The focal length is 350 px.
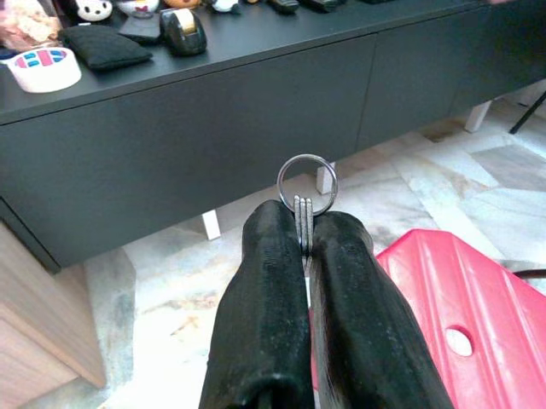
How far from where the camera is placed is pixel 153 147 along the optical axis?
25.51 inches

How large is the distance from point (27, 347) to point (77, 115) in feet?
1.275

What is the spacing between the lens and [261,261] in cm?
6.8

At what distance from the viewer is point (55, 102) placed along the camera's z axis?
1.706 feet

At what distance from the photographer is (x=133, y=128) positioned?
0.605 metres

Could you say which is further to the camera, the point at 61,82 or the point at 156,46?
the point at 156,46

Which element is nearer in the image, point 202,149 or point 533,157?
point 202,149

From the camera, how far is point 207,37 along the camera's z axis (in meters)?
0.692

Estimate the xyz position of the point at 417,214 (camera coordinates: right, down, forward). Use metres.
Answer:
(0.457, 0.026, 1.111)

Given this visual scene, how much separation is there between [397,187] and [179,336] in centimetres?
83.6

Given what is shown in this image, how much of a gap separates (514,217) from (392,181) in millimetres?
390

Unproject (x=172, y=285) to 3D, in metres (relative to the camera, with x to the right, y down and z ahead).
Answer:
(-0.277, 0.214, 0.947)

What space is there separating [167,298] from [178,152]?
0.431 meters

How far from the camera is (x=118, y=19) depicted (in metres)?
0.764

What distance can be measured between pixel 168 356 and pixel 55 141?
537 mm

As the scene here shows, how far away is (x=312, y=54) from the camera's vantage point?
0.700 metres

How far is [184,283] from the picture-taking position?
950mm

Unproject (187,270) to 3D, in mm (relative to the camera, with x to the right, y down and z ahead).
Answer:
(-246, 181, 979)

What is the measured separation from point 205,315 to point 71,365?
308mm

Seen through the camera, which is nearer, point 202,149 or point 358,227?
point 358,227

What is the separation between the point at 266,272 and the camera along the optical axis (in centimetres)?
6.5

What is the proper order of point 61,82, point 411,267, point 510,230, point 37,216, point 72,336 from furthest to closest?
1. point 510,230
2. point 72,336
3. point 37,216
4. point 61,82
5. point 411,267

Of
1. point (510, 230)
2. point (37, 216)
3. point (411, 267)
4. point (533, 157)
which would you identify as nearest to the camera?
point (411, 267)
